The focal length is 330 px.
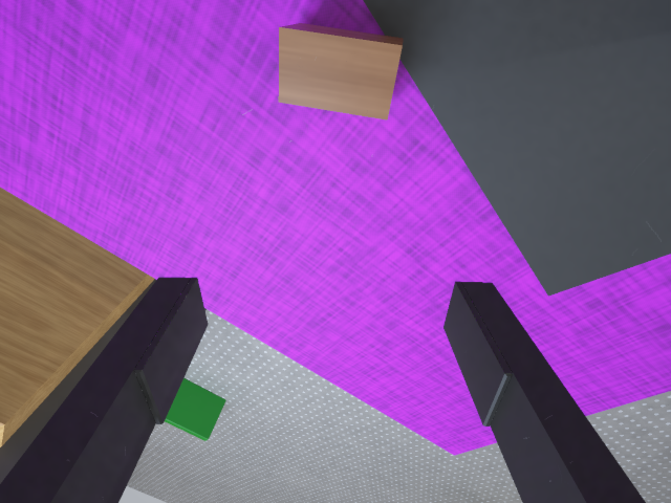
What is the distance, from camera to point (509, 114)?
21.0cm

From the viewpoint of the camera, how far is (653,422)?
136.3cm

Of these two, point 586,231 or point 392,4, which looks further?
point 586,231

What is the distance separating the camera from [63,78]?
0.25 metres

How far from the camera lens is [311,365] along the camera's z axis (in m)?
0.41

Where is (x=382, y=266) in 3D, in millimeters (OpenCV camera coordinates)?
(42, 14, 299)

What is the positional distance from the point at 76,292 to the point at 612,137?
0.99m

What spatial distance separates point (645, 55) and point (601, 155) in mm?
56

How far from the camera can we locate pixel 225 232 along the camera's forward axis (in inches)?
12.08

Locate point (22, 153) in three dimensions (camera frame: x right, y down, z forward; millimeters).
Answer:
(-274, -86, 293)

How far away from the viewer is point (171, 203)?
0.30 m

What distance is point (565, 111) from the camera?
0.667 ft

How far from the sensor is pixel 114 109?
0.25 m

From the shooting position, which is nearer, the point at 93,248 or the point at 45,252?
the point at 45,252

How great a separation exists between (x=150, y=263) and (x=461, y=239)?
306mm

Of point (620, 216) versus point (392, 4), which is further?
point (620, 216)

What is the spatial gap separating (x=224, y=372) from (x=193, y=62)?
1719 millimetres
